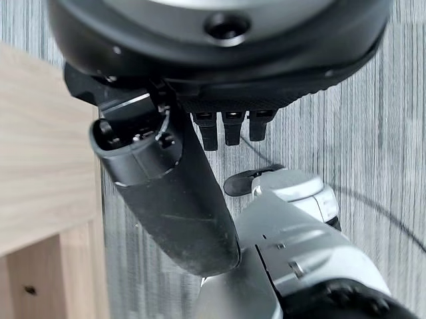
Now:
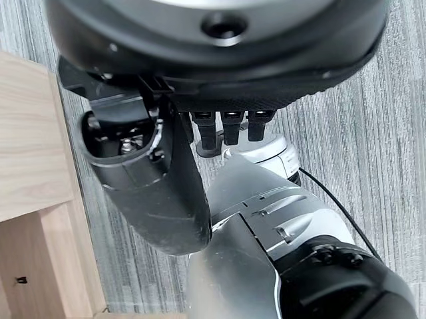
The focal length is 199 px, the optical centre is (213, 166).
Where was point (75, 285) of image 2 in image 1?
[83, 304]
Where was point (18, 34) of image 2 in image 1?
hidden
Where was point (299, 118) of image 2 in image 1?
[337, 173]
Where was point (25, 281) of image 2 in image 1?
[34, 291]
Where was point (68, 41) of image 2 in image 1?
on the gripper
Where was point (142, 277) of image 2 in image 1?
[151, 305]
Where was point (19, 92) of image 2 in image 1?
[62, 111]
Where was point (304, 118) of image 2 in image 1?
[342, 173]
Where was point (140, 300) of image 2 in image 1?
out of view
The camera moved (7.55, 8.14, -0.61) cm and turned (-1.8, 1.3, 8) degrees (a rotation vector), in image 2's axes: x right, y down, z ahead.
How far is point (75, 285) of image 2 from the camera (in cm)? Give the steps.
Same point in image 1: (83, 304)
Lens distortion: small
Without the rotation = (83, 304) rotated by (1.8, -1.3, -8) degrees = (100, 314)
Parallax in y = 314 - 285 = 29 px
Pixels from centre = 314 - 166 = 148 px
Depth = (focal length * move down - pixels from centre * move ahead) / parallax = (199 * 8.14 - 148 * (-0.61)) / 29 = (1619.86 - (-90.28)) / 29 = 1710.14 / 29 = 59.0 cm
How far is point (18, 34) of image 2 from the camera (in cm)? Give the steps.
Same point in image 1: hidden, so can't triangulate
Estimated depth ≈ 57.7 cm
